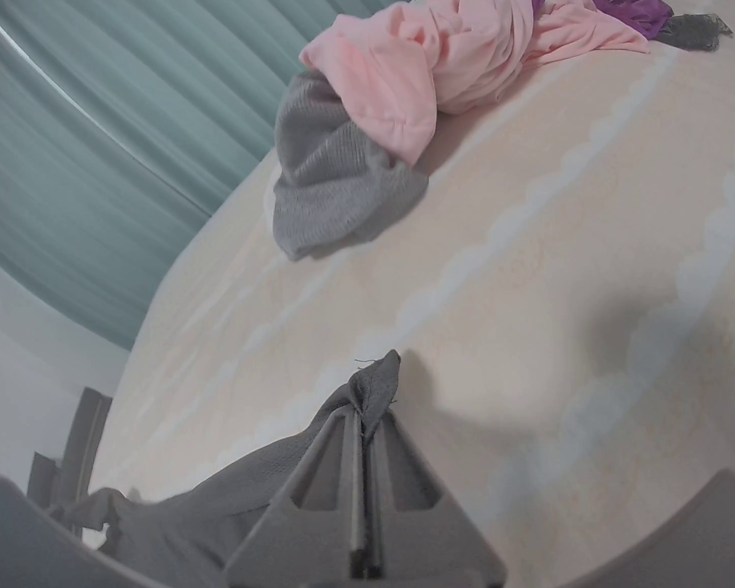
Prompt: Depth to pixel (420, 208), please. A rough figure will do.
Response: In camera coordinates, pixel (420, 208) has a depth of 16 centimetres.

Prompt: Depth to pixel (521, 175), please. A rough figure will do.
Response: In camera coordinates, pixel (521, 175) has a depth of 12 centimetres.

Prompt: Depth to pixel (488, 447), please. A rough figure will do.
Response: In camera coordinates, pixel (488, 447) has a depth of 8 centimetres.

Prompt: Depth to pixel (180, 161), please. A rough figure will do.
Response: In camera coordinates, pixel (180, 161) has a depth of 105 centimetres.

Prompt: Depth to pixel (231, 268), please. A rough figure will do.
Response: In camera coordinates, pixel (231, 268) has a depth of 34 centimetres.

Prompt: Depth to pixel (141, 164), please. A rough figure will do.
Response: In camera coordinates, pixel (141, 164) has a depth of 98 centimetres.

